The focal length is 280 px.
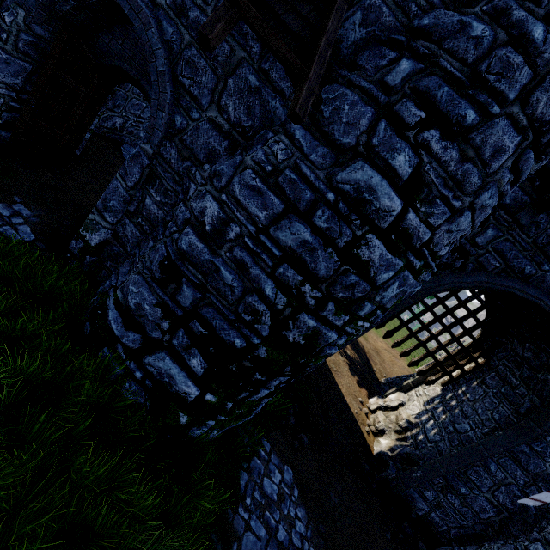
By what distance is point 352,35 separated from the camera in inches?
142

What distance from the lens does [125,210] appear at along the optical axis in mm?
5117

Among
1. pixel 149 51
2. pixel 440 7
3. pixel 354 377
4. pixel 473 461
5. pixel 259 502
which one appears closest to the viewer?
pixel 440 7

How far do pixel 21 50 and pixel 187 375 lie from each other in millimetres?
6449

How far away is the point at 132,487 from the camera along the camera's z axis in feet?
12.9

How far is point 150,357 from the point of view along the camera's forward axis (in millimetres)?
4598

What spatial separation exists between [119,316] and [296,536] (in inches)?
213

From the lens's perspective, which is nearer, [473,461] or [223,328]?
[223,328]

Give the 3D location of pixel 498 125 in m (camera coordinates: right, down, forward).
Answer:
(2.60, -1.74, 3.20)

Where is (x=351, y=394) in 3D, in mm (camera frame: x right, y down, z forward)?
(3363, 5204, 12023)

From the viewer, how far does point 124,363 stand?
4.66 meters

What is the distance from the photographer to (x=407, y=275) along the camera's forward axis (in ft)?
12.9

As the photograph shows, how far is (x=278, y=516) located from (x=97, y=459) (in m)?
3.63

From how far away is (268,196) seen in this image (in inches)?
145

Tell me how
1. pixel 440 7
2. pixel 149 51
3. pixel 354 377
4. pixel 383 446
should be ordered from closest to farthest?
pixel 440 7, pixel 149 51, pixel 383 446, pixel 354 377

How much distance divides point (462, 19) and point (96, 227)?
6.18m

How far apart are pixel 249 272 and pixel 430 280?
5342 millimetres

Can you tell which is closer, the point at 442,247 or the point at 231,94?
the point at 442,247

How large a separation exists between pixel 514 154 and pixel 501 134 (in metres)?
0.43

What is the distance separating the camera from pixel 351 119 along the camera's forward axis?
11.3 ft

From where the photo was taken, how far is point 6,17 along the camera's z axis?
4578mm

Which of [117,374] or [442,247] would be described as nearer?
[442,247]

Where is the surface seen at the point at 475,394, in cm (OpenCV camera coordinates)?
(694, 415, 952)
